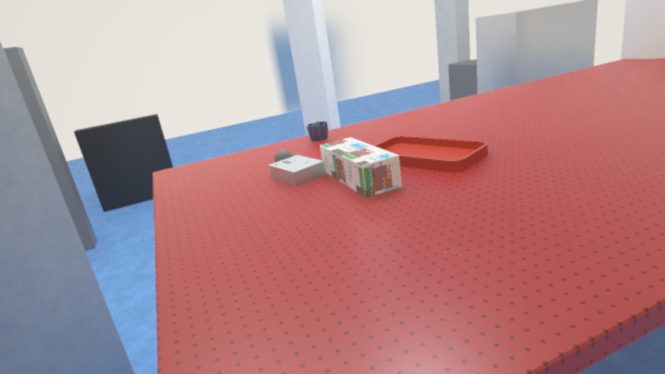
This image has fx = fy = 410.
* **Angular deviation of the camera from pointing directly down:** 70 deg
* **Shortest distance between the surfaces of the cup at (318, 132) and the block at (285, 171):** 22.6cm
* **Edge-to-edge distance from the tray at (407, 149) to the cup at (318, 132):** 23.2cm
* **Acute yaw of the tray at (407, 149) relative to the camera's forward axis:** 42 deg
